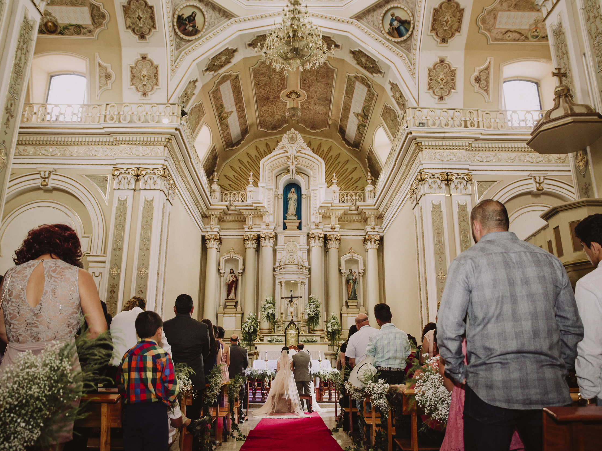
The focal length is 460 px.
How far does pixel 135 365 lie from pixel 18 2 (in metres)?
3.93

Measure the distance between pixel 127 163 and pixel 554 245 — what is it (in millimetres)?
8229

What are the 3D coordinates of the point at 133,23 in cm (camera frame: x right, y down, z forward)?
(-369, -445, 1008)

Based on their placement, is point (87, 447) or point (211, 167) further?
point (211, 167)

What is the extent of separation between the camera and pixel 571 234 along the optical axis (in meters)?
4.77

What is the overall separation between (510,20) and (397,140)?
3.58 meters

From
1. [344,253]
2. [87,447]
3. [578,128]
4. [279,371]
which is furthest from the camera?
[344,253]

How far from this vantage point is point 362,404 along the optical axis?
536cm

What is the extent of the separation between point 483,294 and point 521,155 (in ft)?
31.9

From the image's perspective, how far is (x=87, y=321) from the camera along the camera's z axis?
2.39m

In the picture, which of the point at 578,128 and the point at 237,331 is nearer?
the point at 578,128

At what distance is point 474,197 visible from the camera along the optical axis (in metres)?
10.2

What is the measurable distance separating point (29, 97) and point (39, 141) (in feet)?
6.25

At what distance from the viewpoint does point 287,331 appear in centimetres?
1364

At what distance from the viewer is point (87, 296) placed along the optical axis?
2.37 meters

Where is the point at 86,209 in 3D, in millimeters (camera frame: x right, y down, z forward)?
(-4597, -348, 9807)

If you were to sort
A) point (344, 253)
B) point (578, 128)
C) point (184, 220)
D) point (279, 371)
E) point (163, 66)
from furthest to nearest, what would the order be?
point (344, 253) > point (184, 220) > point (163, 66) > point (279, 371) > point (578, 128)

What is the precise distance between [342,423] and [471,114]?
736cm

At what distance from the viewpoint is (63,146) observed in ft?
33.1

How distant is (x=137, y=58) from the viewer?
34.0 feet

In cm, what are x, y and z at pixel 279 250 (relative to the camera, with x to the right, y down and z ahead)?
(-70, 83, 1517)

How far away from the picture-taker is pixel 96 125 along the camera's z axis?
9.92 metres

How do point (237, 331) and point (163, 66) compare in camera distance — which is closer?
point (163, 66)
